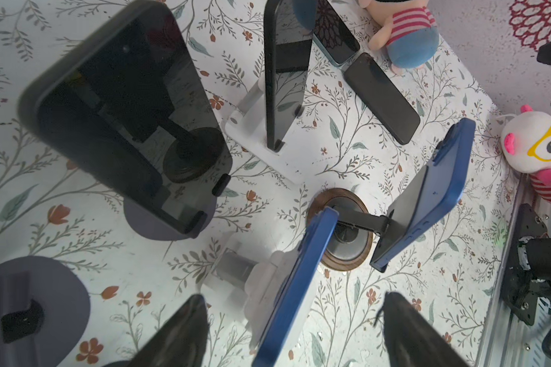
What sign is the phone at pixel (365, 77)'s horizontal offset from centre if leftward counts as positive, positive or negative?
negative
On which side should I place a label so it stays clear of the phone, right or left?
left
